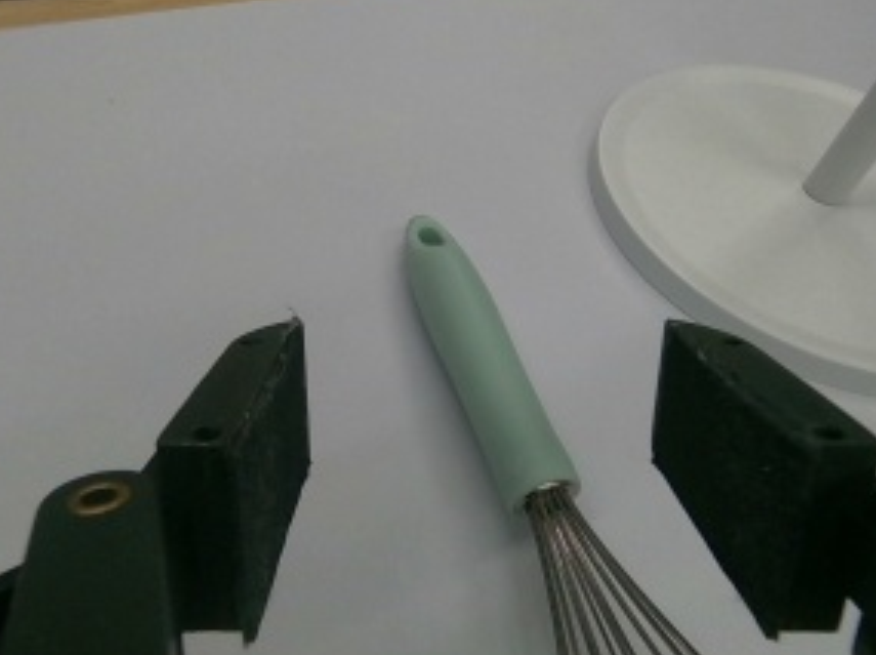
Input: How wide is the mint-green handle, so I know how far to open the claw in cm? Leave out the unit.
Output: 2.2
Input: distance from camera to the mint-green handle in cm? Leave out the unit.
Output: 18.3
